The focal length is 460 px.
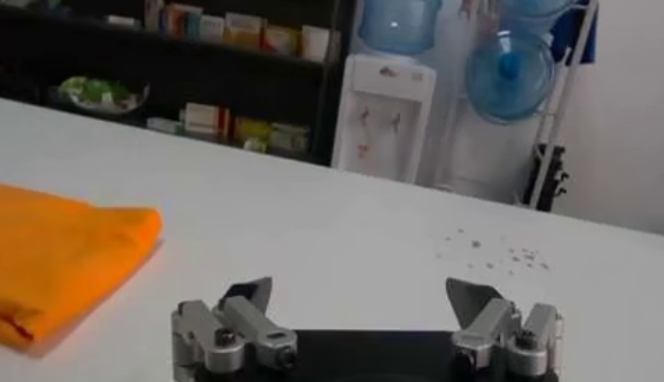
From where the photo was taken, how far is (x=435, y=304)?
1.194ft

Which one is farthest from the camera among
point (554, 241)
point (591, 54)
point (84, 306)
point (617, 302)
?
point (591, 54)

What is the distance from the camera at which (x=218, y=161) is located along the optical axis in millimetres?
605

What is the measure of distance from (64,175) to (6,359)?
11.15 inches

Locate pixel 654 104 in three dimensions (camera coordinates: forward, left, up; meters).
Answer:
(1.675, -1.217, 0.325)

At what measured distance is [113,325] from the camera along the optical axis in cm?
29.1

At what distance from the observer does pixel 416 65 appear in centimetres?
148.4

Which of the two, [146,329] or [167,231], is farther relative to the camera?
[167,231]

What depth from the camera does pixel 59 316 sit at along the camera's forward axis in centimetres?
27.1

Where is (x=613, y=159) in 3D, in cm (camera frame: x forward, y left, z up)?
(176.4, -110.9, 12.7)

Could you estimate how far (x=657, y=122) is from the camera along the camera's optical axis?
5.551 feet

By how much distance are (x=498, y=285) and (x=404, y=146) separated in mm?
1173

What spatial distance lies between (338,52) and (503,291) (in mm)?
1437

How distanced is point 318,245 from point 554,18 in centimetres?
127.8

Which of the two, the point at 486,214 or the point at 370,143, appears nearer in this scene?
the point at 486,214

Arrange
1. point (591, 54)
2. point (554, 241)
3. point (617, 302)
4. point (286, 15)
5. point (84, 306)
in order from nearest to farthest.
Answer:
point (84, 306) < point (617, 302) < point (554, 241) < point (591, 54) < point (286, 15)

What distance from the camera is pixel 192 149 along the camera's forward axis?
632 millimetres

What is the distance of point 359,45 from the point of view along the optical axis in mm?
1640

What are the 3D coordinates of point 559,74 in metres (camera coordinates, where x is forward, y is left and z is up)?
(1.569, -0.798, 0.410)

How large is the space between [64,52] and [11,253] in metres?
2.061

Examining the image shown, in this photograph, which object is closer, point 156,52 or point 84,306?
point 84,306

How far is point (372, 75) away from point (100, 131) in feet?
3.176

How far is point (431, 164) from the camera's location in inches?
70.46
